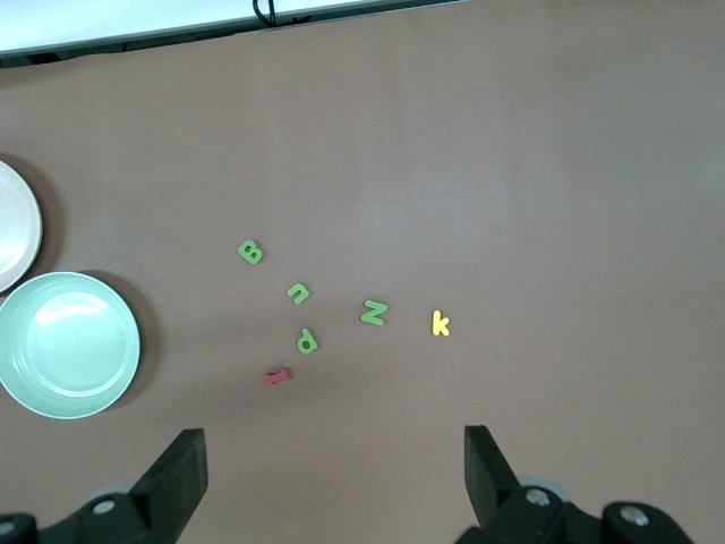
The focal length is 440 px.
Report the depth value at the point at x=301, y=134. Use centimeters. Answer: The point at x=301, y=134 sits about 59.3 cm away.
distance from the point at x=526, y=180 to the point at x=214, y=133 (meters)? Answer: Around 0.429 m.
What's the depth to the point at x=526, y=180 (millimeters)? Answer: The point at x=526, y=180 sits about 595 mm away.
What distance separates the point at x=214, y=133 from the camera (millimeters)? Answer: I'd estimate 593 mm.
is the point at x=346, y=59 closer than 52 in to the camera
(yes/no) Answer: Yes
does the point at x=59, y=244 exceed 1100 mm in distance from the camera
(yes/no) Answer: No
